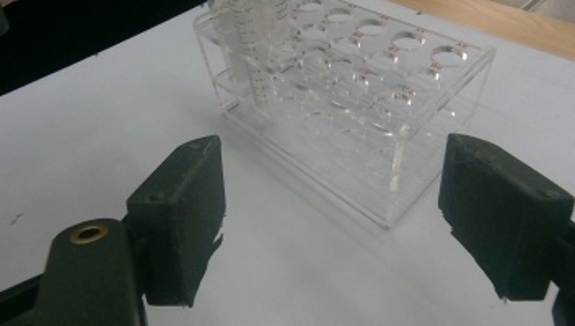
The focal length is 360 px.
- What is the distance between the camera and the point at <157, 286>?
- 2.9 inches
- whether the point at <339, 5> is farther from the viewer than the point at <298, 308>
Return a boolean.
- true
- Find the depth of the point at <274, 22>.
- 7.8 inches
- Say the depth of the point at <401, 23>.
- 7.8 inches
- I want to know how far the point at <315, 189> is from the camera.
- 8.5 inches
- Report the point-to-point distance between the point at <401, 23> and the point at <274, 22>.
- 2.8 inches
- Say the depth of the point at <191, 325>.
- 6.8 inches
